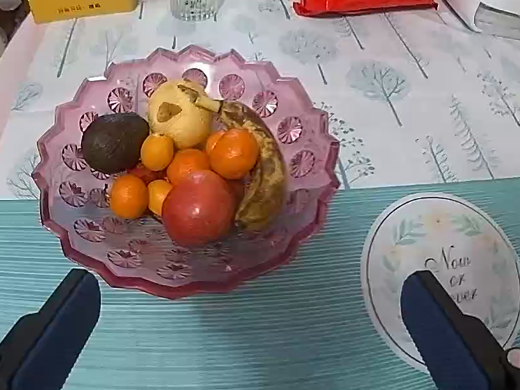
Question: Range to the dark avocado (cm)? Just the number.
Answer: 33.9

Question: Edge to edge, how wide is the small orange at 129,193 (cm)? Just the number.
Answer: 3.5

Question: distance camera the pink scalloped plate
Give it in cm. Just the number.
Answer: 31.6

